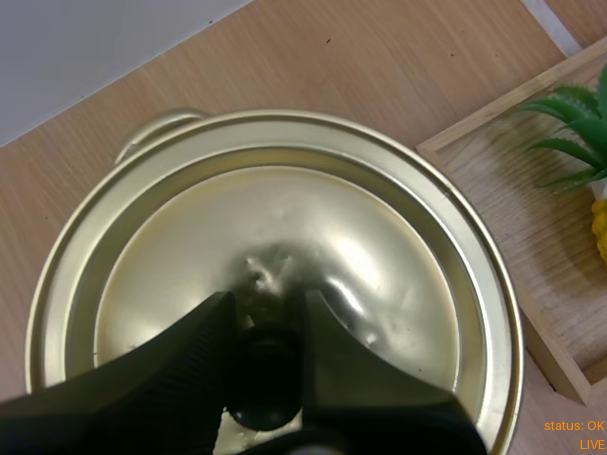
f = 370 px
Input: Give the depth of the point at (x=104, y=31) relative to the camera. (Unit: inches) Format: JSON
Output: {"value_in": 9.8}
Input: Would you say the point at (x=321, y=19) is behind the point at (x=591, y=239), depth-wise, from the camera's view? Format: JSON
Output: {"value": true}
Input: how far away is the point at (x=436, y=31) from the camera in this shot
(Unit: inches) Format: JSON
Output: {"value_in": 9.5}
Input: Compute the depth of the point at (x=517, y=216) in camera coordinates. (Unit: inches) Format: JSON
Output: {"value_in": 8.5}
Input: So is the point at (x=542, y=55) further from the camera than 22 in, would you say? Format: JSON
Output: {"value": false}
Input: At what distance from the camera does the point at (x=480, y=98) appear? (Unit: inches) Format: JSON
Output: {"value_in": 9.2}
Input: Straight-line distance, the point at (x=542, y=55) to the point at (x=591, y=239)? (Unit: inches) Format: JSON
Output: {"value_in": 4.8}
